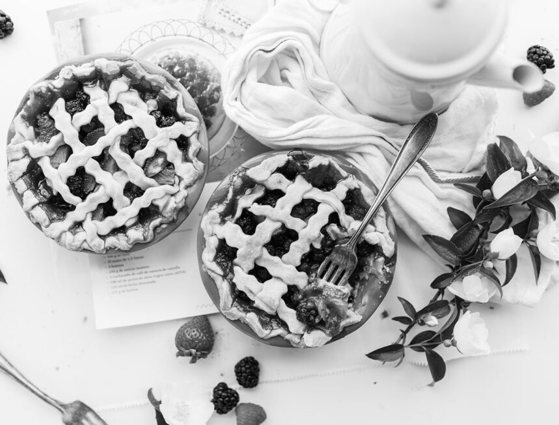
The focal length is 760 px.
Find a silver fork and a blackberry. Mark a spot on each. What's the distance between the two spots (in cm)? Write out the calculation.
Silver fork: pixel (396, 173), depth ≈ 53.8 cm
Blackberry: pixel (247, 372), depth ≈ 58.7 cm
Offset across the image ≈ 18.5 cm
Depth offset = 58.7 - 53.8 = 4.9 cm
Straight-line distance = √(offset across the image² + depth offset²) = √(18.5² + 4.9²) = 19.1 cm
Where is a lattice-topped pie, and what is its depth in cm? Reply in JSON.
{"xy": [106, 153], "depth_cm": 54.8}
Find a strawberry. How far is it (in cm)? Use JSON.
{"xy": [195, 338], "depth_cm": 58.3}
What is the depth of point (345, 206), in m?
0.545
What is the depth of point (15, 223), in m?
0.608
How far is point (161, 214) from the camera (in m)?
0.548
